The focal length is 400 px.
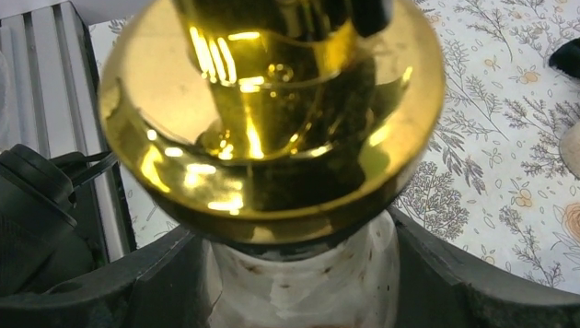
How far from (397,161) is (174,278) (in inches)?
2.44

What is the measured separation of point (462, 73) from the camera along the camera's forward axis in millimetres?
390

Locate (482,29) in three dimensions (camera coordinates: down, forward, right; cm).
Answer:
(-14.6, 42.2, 20.8)

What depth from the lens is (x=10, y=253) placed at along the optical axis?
17.6 cm

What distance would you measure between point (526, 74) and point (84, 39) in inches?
18.00

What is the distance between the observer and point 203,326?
0.116m

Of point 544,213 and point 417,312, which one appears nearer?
point 417,312

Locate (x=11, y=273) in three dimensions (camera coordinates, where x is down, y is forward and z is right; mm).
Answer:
(48, 178, -124)

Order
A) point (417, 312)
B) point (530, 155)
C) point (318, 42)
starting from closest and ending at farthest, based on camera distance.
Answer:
point (318, 42)
point (417, 312)
point (530, 155)

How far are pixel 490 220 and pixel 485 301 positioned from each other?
281 millimetres

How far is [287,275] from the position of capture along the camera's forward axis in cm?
9.7

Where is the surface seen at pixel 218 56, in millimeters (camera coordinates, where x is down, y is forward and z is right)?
(-17, 64, -11)

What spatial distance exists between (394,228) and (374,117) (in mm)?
67

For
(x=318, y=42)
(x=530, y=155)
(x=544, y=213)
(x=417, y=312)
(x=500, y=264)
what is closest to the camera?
(x=318, y=42)

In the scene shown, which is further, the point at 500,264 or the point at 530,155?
the point at 530,155

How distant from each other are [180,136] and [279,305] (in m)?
0.059

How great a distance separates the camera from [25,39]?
0.411 meters

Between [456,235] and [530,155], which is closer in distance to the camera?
[456,235]

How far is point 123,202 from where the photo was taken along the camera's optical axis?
0.321 meters

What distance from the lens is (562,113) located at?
36.5 centimetres

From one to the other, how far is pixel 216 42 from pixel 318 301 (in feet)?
0.236

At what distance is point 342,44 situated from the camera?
6.4cm

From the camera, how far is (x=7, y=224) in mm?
174
